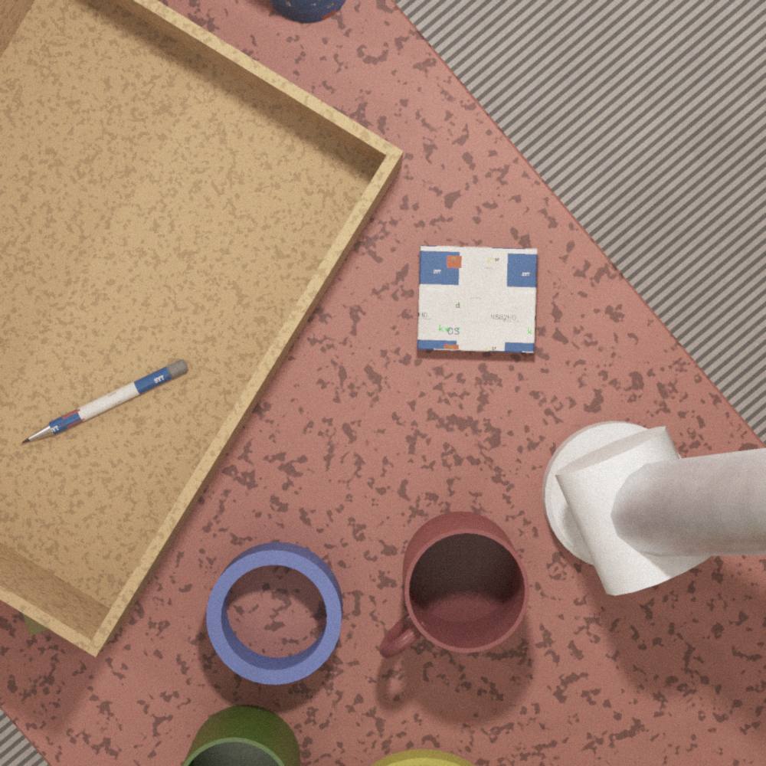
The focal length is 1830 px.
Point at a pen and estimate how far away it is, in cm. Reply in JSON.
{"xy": [111, 400], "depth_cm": 134.1}
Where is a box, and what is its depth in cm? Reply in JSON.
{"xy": [476, 299], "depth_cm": 132.6}
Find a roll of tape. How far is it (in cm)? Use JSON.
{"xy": [253, 660], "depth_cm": 133.1}
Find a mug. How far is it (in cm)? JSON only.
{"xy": [459, 586], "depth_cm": 135.5}
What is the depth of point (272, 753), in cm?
125.8
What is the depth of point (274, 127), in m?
1.344
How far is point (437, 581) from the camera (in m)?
1.355
